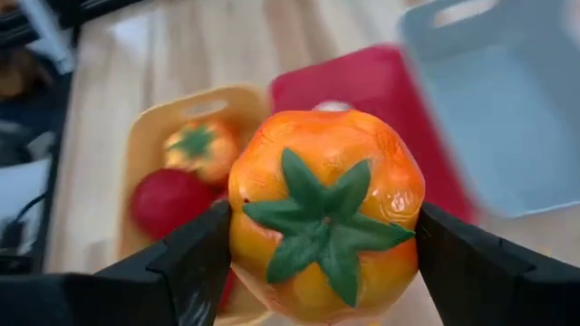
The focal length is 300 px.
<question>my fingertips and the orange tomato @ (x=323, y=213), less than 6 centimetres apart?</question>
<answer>Yes.</answer>
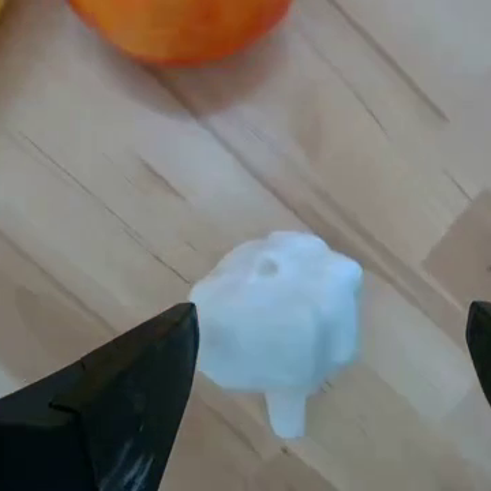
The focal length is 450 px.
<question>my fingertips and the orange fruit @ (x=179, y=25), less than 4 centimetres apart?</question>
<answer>No.</answer>
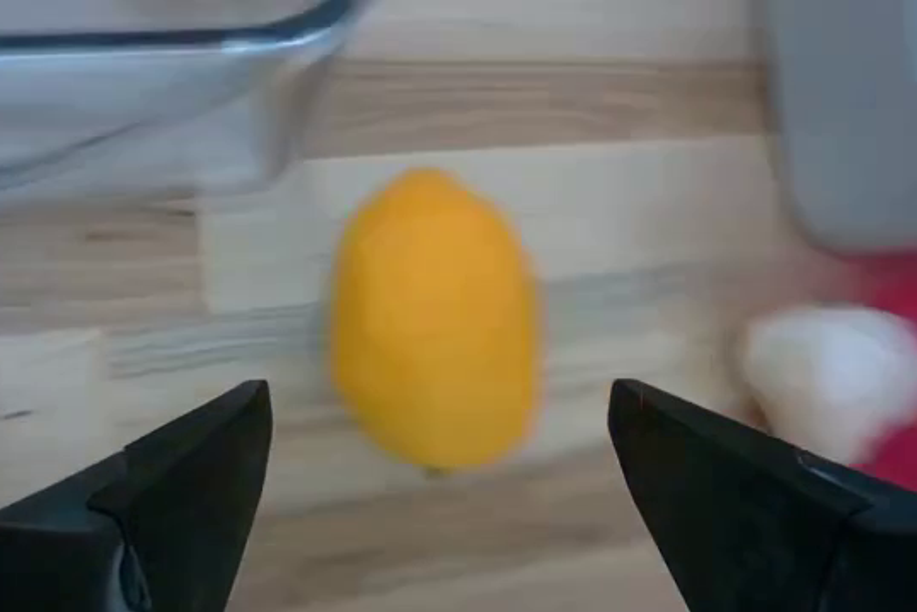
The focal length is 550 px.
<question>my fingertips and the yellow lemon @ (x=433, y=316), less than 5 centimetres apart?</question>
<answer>Yes.</answer>
